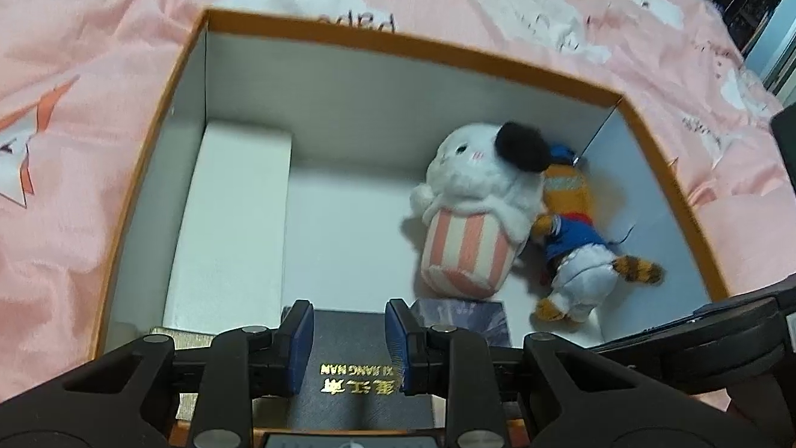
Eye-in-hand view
Assuming the lens faces south, is the white block at 235,218 west or east of the striped cup?
Options: east | west
east
When the orange-rimmed open box at 644,178 is dragged toward the photo's centre, which side of it trails, right or left?
Options: right | left
right
